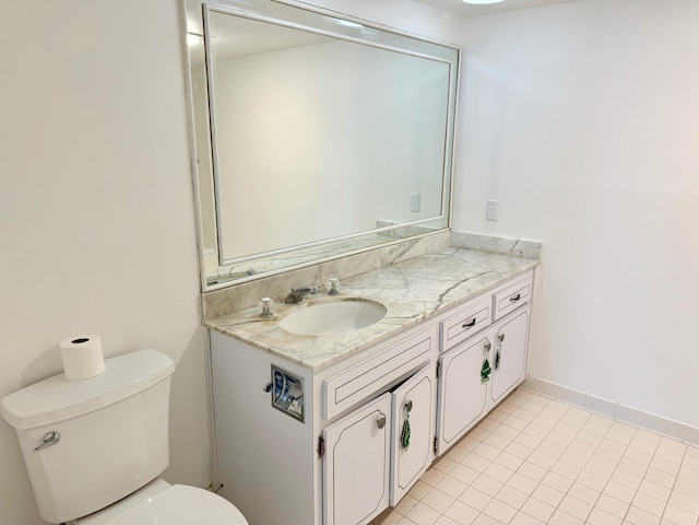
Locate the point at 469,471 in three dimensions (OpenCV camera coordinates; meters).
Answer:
(0.54, 0.95, 2.21)

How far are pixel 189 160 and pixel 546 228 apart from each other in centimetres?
192

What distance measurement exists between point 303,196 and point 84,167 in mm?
1069

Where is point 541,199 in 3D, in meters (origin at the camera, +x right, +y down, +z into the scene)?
(1.04, -0.34, 2.65)

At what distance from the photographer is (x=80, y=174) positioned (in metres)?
1.39

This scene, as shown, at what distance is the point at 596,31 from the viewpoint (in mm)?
2355

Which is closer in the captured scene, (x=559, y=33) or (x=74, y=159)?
(x=74, y=159)

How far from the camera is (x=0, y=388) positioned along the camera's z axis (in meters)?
1.32

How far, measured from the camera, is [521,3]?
2.44 metres

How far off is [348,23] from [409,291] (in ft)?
3.87

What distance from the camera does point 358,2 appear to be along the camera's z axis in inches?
83.3

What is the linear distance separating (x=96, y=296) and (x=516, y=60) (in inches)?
91.2

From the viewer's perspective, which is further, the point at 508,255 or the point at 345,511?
the point at 508,255

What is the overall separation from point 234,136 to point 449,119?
4.77ft

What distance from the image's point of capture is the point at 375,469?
1744 mm

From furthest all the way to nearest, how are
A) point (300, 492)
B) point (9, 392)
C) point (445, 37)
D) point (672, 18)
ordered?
point (445, 37), point (672, 18), point (300, 492), point (9, 392)

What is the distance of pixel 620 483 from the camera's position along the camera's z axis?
7.03 ft

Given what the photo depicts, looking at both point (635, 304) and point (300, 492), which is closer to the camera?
point (300, 492)

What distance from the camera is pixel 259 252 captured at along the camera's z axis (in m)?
1.95

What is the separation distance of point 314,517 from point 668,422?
196cm

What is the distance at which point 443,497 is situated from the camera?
206cm

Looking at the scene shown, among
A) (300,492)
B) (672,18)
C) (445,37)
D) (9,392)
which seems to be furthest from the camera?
(445,37)

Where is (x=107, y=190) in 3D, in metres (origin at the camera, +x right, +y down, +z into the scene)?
(-0.72, -0.21, 1.46)
